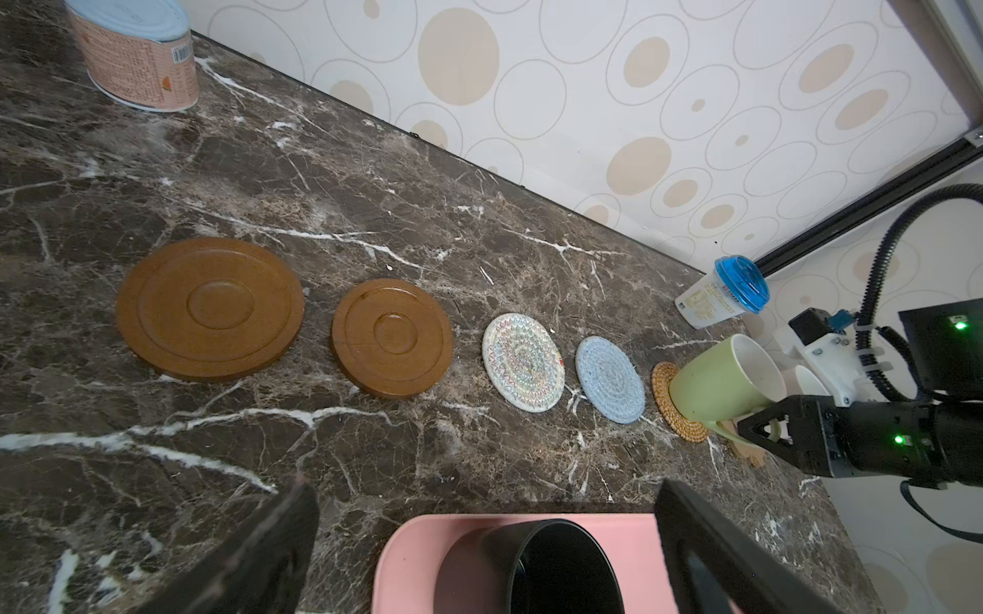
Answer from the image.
> The light green cup to the right of the gripper?
Yes.
> camera frame: the location of the light green cup located at [712, 382] relative to the tan rattan coaster located at [670, 413], as left/right, up/down, forward/back distances? Report lengths in centimetres. Use signs: + is right and up and forward.
(+3.0, +4.7, -3.9)
